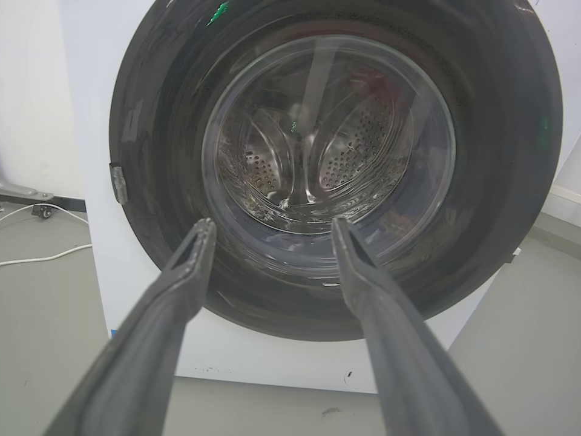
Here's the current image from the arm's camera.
I need the actual distance from the spot at pixel x=92, y=328 to the spot at pixel x=260, y=346, not the on-screen one. I need it in m. -> 0.449 metres
How far back from the lens is the spot at pixel x=260, y=346? I need it in m. -> 0.553 metres
Going by depth from the camera, is the spot at pixel x=569, y=283 the nearer one relative to the spot at pixel x=342, y=388? (yes/no) -> no
What's the camera's distance to the spot at pixel x=362, y=178? I need it in m. -> 0.449 metres
